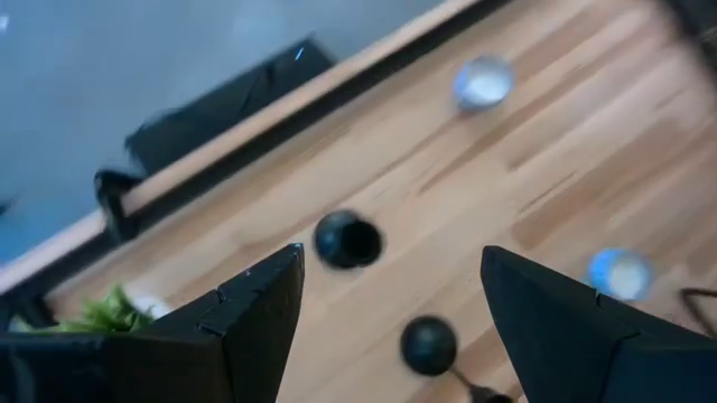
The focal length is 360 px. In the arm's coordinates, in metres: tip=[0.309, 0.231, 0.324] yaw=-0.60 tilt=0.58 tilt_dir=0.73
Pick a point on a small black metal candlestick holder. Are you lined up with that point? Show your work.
Small black metal candlestick holder: at (429, 340)
Where the gripper would land: (327, 277)
Error right in the image ≈ 0.116 m
Error up in the image ≈ -0.070 m
Image right, in the arm's axes = (cos(yaw), sin(yaw)) = (cos(-0.60), sin(-0.60)) = (0.825, -0.565)
Image up, in the arm's axes = (-sin(yaw), cos(yaw)) = (0.565, 0.825)
Move = error right × image right + error up × image up = 0.116 × (0.825, -0.565) + (-0.070) × (0.565, 0.825) = (0.056, -0.123) m
Target = tip + move = (0.309, 0.231) + (0.056, -0.123) = (0.365, 0.108) m
Distance to move = √(0.056² + (-0.123)²) = 0.135 m
Lined up (within 0.02 m)? 0.135 ≥ 0.02, so no
